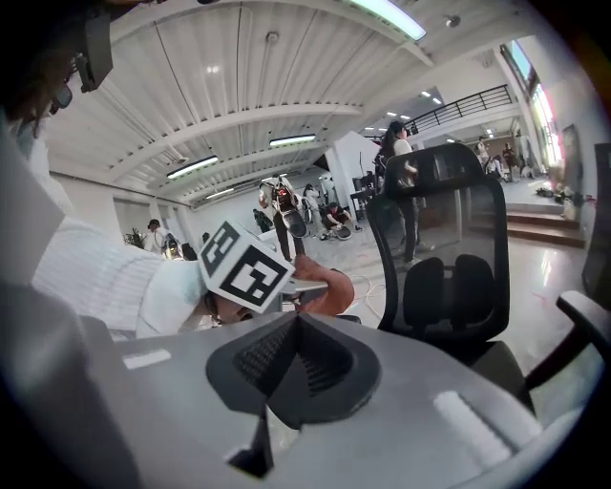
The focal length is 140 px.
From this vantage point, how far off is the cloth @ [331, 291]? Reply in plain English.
The depth is 0.26 meters.

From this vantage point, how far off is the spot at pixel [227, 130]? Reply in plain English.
Roughly 2.37 meters.

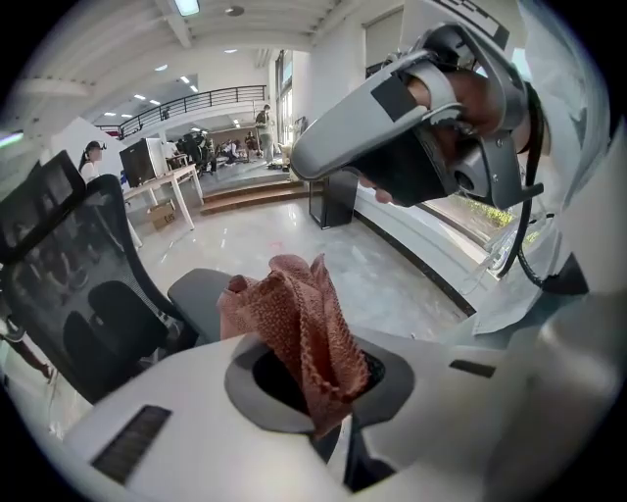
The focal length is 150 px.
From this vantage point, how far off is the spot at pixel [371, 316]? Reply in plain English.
The depth is 0.90 meters.

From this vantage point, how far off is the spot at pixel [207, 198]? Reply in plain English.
Roughly 2.21 meters.

